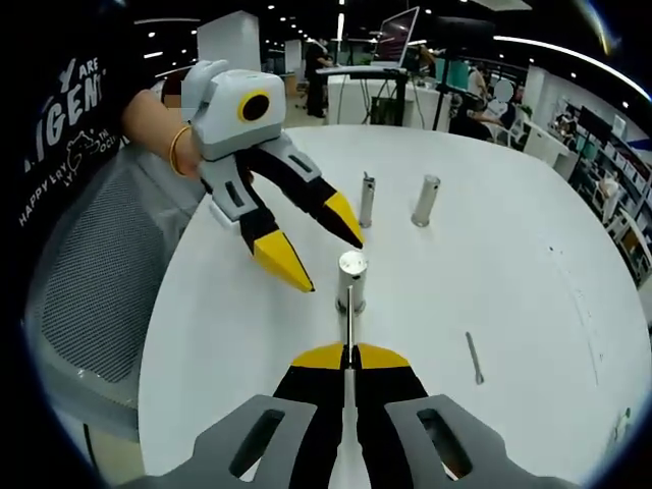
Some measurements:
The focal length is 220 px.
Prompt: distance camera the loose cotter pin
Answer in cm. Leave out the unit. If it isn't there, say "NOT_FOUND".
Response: 14.9

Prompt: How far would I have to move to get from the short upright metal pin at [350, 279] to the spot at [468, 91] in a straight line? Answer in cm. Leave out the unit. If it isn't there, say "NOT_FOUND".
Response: 185.9

